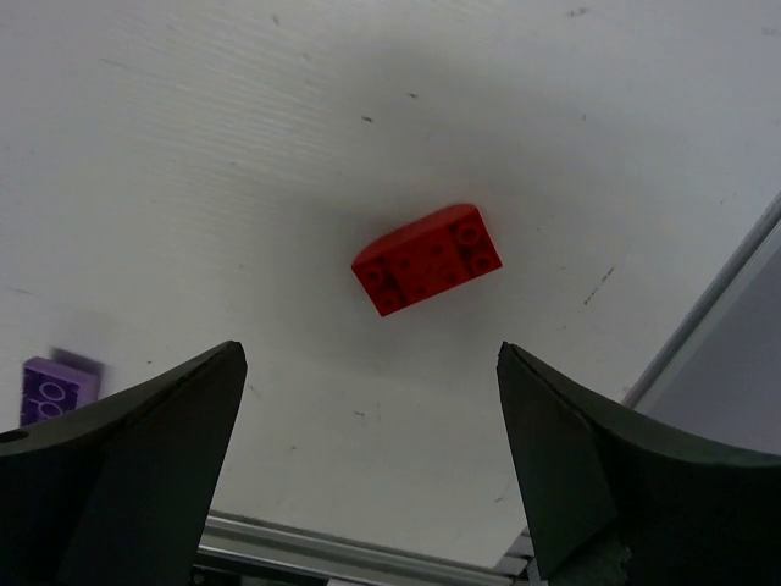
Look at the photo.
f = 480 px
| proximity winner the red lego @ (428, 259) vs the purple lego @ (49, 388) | red lego |
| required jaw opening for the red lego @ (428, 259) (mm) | 36 |
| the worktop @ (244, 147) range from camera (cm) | 21.6 |
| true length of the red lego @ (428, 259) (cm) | 6.3 |
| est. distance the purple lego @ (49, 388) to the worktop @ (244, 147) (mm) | 180 |
